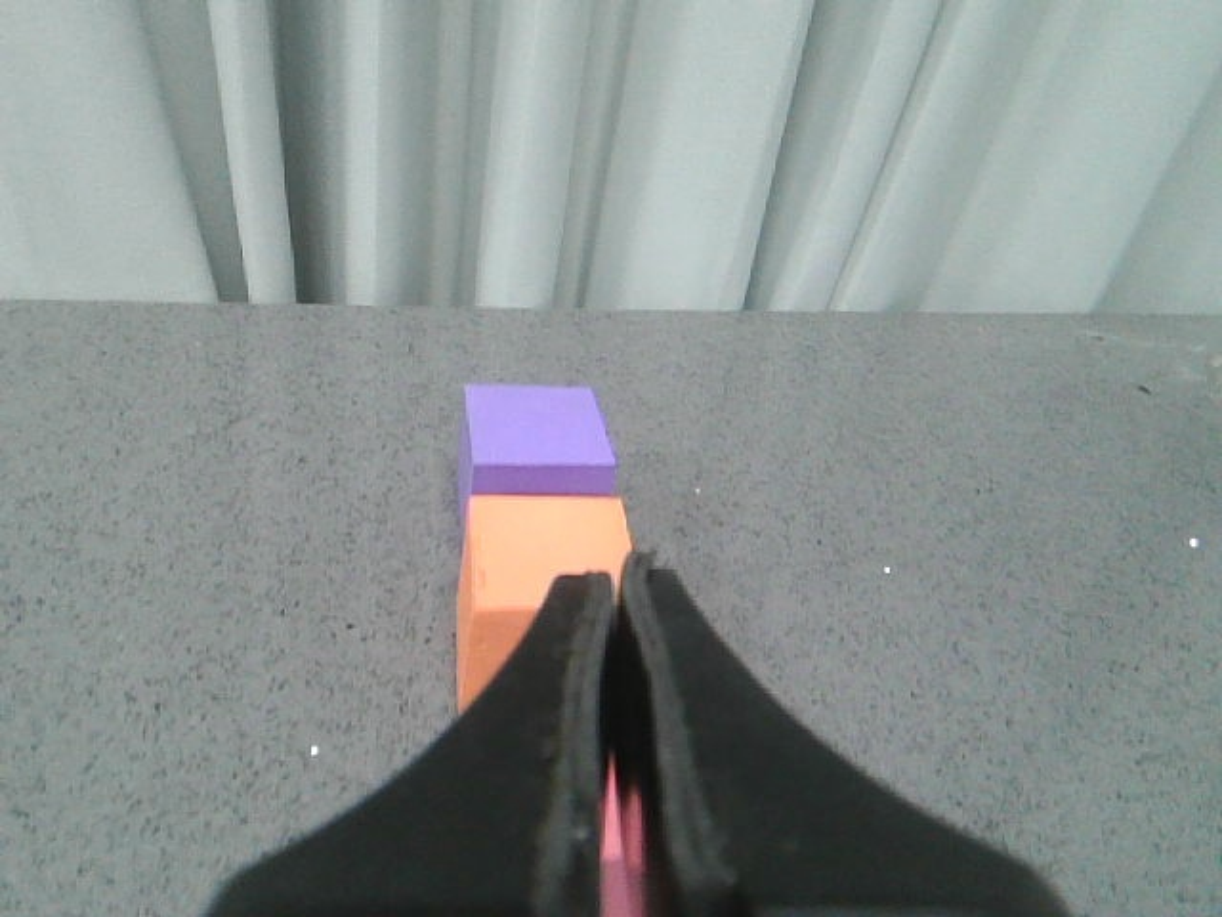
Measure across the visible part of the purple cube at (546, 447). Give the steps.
Real size ≈ 6.3 cm
Opposite edges: (463, 447), (610, 447)
Apparent size = 610 - 463 = 147 px
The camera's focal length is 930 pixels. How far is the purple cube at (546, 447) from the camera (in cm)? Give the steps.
Distance = focal length × real size / apparent size = 930 × 6.3 / 147 = 39.9 cm
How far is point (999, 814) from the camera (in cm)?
35.0
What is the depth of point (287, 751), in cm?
32.8
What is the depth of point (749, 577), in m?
0.44
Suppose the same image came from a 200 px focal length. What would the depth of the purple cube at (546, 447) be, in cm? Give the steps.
Distance = focal length × real size / apparent size = 200 × 6.3 / 147 = 8.6 cm
